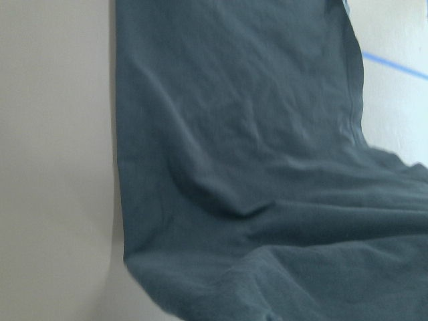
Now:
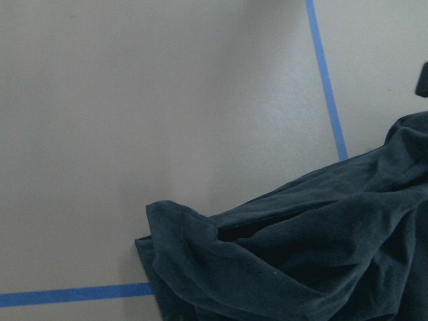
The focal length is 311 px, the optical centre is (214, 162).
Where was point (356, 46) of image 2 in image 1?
out of view
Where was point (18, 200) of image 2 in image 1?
out of view
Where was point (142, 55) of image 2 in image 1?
out of view
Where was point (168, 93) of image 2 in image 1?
out of view
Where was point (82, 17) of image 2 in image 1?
out of view
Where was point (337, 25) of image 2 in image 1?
out of view
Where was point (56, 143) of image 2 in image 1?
out of view
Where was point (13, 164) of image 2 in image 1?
out of view
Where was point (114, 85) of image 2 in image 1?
out of view
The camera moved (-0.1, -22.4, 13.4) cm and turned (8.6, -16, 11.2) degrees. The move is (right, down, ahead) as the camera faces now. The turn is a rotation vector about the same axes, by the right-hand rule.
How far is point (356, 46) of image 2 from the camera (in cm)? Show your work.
In image 1: out of view, so can't triangulate
Depth by eye ≈ 36.9 cm
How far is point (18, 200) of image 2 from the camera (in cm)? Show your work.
In image 1: out of view, so can't triangulate
Depth by eye ≈ 27.4 cm
